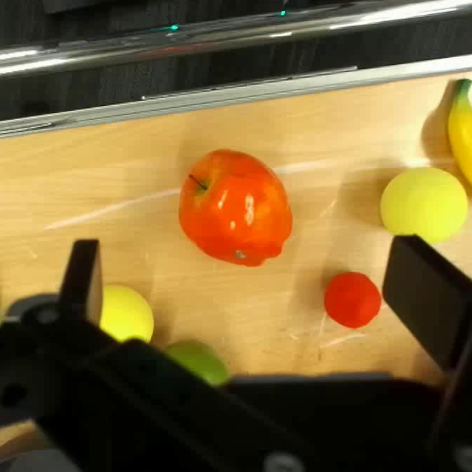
With the gripper opened to 21 centimeters, will the large red-orange fruit fit between the fingers? -> yes
Tell me the distance from the viewpoint to the handrail. Give it in cm. Just the number. -> 40.6
Give the depth of the large red-orange fruit relative to the camera. Give it in cm. Just the number. -> 33.9
